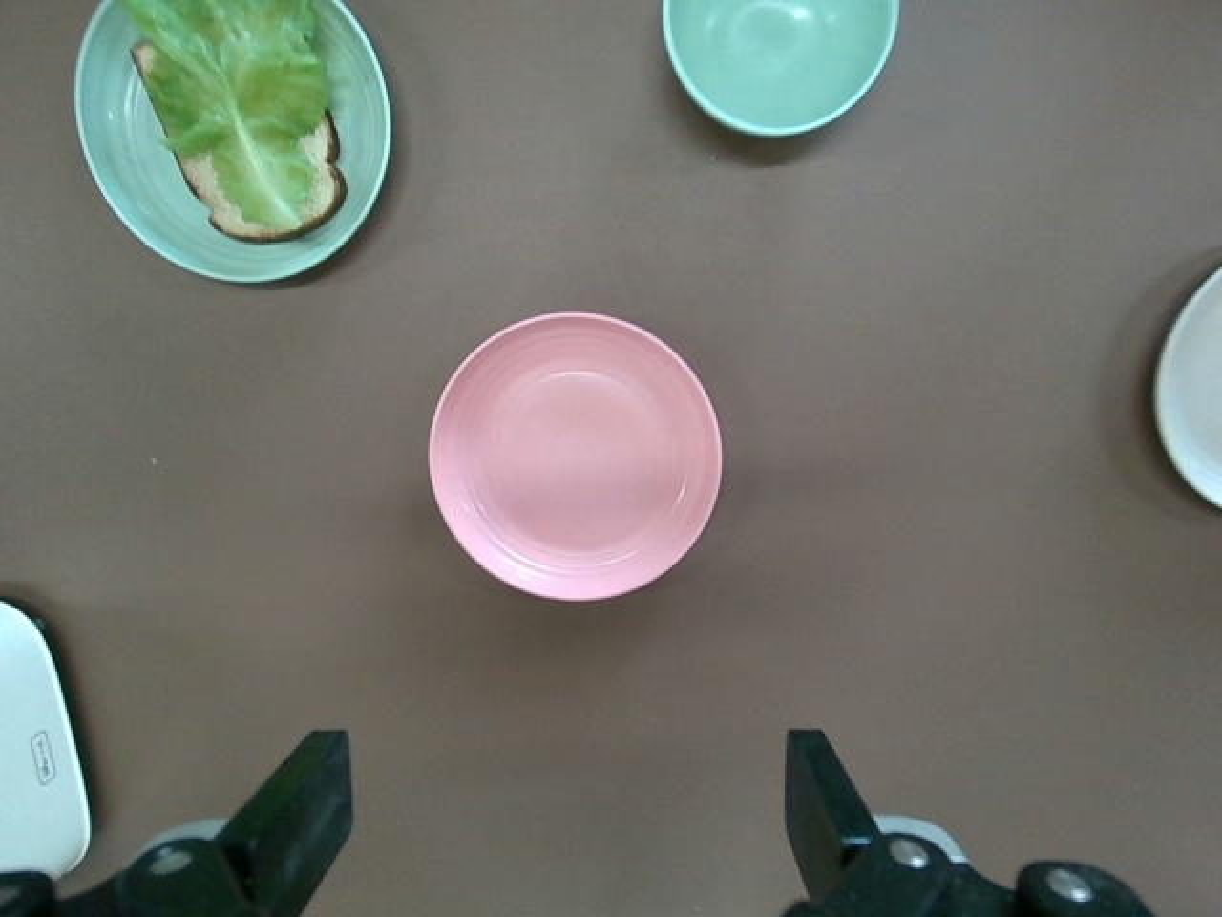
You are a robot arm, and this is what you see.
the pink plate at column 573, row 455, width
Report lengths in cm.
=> ~19.8 centimetres
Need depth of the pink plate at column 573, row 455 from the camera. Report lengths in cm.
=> ~52.0 centimetres
